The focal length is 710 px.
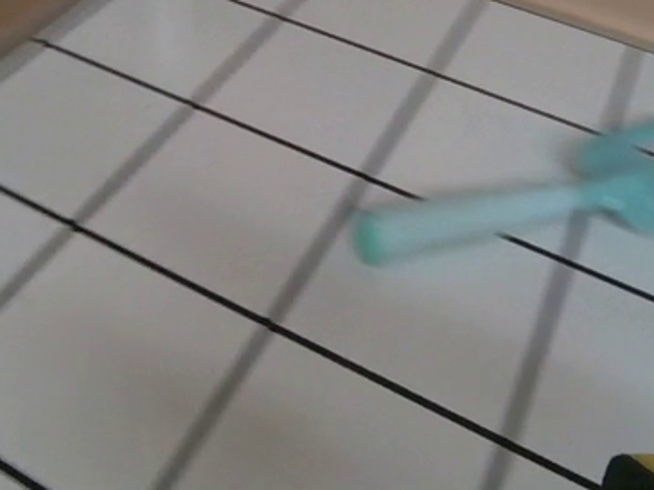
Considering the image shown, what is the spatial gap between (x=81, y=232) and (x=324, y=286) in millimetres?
110

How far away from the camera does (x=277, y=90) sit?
1.273 feet

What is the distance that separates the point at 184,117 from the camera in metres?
0.364

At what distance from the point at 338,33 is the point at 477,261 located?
180 mm

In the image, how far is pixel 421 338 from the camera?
0.974 ft

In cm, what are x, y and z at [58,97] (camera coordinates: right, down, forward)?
(-14.1, -7.8, 35.9)

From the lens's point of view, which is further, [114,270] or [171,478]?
[114,270]

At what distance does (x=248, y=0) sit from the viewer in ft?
1.450

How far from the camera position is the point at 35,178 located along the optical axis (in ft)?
1.056

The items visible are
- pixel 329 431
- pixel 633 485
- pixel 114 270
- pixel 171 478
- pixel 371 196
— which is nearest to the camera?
pixel 633 485

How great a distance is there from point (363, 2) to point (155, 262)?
244 mm

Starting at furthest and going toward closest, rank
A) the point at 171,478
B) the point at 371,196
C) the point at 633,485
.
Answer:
the point at 371,196 → the point at 171,478 → the point at 633,485

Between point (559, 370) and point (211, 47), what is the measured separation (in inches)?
9.98

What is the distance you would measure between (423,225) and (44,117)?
19.8 cm

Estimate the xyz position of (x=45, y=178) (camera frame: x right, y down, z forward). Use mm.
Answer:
(-133, -31, 323)

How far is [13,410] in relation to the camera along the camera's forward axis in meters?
0.249

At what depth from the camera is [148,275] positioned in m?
0.296

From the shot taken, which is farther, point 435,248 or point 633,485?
point 435,248

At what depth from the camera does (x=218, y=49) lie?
1.331ft

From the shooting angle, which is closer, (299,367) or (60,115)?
(299,367)

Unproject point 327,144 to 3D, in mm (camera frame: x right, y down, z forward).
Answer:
(0, -52, 365)

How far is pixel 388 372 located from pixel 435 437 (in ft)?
0.098

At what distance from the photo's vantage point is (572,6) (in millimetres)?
490
